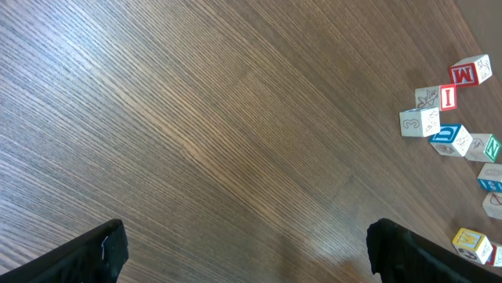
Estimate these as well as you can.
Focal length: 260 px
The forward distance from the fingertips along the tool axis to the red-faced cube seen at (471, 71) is 26.0 centimeters.
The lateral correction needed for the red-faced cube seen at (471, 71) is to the right.
